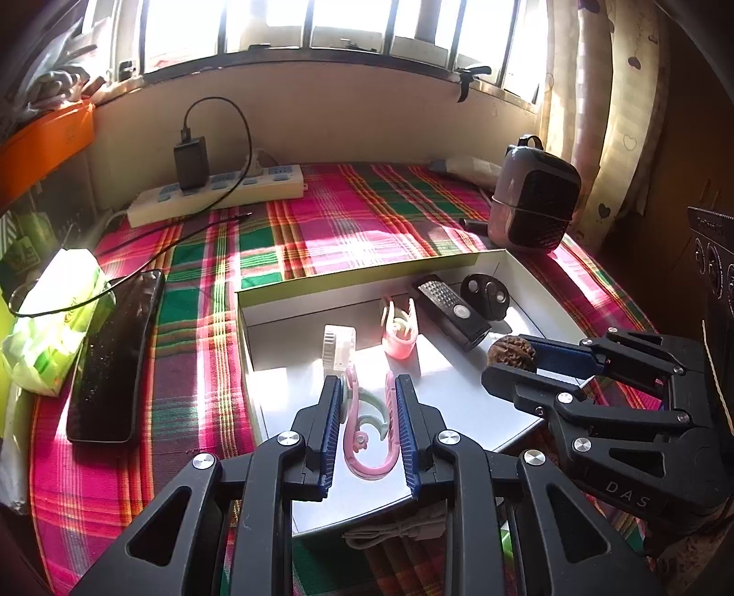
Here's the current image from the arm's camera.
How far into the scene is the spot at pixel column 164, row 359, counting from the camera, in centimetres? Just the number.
16.5
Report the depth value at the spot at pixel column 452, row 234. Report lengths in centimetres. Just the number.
32.0
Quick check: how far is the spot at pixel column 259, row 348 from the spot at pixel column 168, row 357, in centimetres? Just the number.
7.3
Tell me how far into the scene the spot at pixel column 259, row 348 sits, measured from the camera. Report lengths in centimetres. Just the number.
18.2
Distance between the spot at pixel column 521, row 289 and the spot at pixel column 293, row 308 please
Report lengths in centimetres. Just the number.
20.5
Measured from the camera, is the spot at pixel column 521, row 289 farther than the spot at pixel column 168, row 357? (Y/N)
Y.
